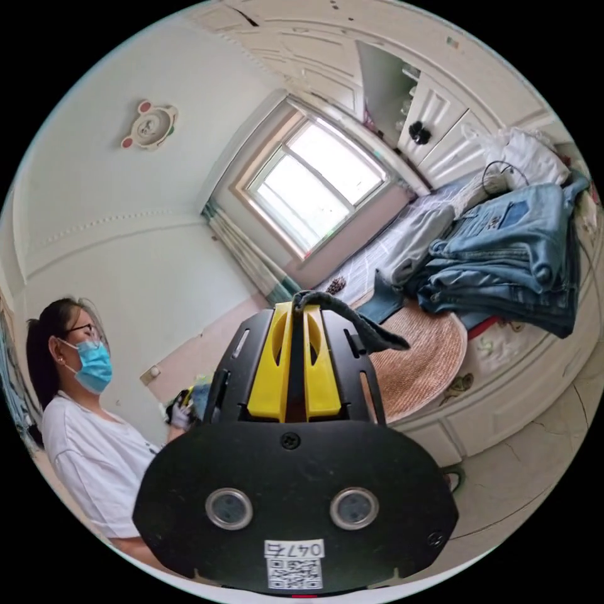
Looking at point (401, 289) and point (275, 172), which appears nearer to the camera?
point (401, 289)

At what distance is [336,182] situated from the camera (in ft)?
9.427

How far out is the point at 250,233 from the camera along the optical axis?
356.6 cm

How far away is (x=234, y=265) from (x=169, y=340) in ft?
7.160

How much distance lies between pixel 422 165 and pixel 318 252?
2.284 metres

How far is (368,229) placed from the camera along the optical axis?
111.14 inches

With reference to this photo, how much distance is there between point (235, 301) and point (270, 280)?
2.617 ft

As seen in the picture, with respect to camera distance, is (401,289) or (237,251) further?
(237,251)

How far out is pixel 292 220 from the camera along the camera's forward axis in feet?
11.670

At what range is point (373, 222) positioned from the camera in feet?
8.995

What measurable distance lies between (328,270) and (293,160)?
97.67 inches

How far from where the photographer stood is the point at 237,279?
3487mm

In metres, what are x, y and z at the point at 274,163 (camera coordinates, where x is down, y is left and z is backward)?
(-3.086, 0.671, -3.022)

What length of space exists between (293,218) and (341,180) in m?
1.292

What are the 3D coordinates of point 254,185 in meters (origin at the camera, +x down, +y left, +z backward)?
(-2.749, 1.150, -3.365)

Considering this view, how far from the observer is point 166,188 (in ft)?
7.654

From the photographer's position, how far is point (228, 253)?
12.183 ft

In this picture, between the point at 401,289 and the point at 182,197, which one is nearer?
the point at 401,289

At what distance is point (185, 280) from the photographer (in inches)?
102.83

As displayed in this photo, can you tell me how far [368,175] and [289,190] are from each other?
1.645 metres

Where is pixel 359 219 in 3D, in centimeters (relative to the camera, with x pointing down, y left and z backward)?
(-155.6, -95.2, -281.4)
